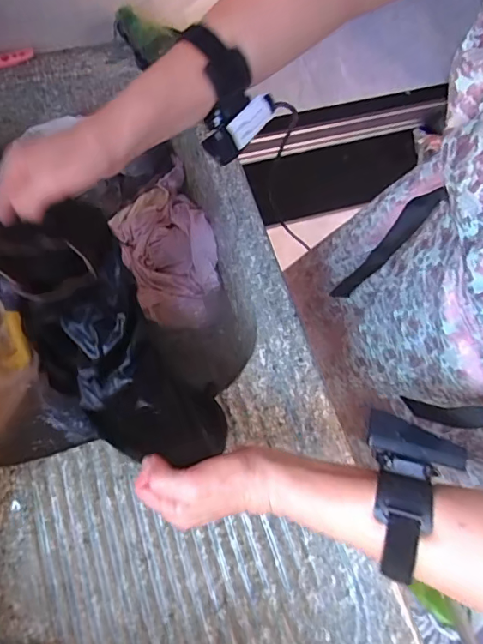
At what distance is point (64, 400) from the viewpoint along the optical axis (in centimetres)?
59.1

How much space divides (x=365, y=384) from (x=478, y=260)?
1.443 feet

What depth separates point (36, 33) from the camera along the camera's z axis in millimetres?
565

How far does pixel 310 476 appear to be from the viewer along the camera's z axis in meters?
0.397

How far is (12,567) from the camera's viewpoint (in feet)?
1.700

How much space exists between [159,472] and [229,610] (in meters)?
0.213

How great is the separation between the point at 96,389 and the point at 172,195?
12.86 inches

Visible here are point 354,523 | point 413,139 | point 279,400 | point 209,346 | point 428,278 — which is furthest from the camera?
point 413,139

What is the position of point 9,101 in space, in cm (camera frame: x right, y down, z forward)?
(-33.0, -31.4, 61.0)

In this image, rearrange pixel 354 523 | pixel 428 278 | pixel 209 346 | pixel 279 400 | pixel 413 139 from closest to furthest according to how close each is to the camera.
pixel 354 523, pixel 428 278, pixel 279 400, pixel 209 346, pixel 413 139

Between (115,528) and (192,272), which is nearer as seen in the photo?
(115,528)

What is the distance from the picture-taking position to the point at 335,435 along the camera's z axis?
546 mm

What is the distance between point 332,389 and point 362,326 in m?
0.236

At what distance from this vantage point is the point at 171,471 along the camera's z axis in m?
0.392

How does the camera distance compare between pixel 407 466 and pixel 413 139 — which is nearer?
pixel 407 466

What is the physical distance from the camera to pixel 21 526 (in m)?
0.527

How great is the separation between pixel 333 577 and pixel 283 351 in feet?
0.738

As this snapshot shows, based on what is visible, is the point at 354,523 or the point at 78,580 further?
the point at 78,580

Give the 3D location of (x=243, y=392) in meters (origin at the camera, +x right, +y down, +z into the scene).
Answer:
(-0.004, 0.076, 0.558)

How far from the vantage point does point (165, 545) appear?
20.69 inches

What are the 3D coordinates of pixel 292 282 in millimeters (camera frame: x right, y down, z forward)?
(83, -74, 877)

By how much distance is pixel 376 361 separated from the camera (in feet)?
2.087

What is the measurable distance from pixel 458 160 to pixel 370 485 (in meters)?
0.233
